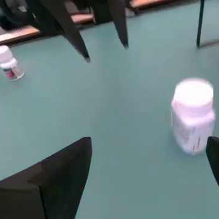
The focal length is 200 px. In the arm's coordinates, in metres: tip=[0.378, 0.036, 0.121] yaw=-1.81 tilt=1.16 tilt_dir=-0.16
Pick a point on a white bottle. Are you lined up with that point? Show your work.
White bottle: pixel (194, 114)
Where the gripper would land if it went straight down: (164, 218)
Offset right in the image ≈ 0.044 m
Offset up in the image ≈ 0.073 m
Image right, in the arm's axes = (cos(yaw), sin(yaw)) = (cos(-1.81), sin(-1.81)) = (-0.237, -0.972)
Image up, in the arm's axes = (-sin(yaw), cos(yaw)) = (0.972, -0.237)
Move = offset right * image right + offset up * image up = 0.044 * (-0.237, -0.972) + 0.073 * (0.972, -0.237) = (0.061, -0.060) m
Target = tip + move = (0.378, 0.036) + (0.061, -0.060) = (0.439, -0.024) m
Distance to move = sqrt(0.061^2 + (-0.060)^2) = 0.086 m
Lined up (within 0.02 m)? 0.086 >= 0.02, so no
